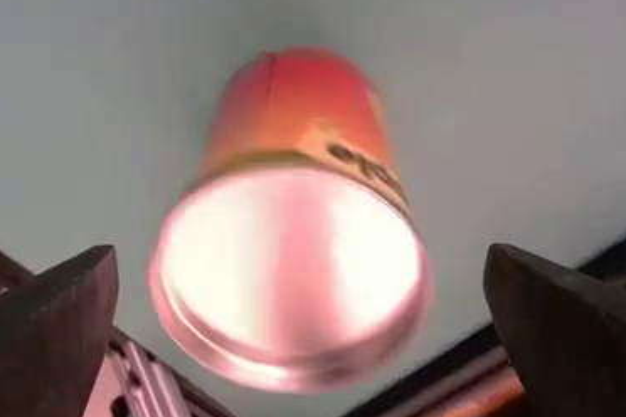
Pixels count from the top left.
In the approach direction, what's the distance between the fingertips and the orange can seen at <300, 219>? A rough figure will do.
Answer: 3 centimetres.
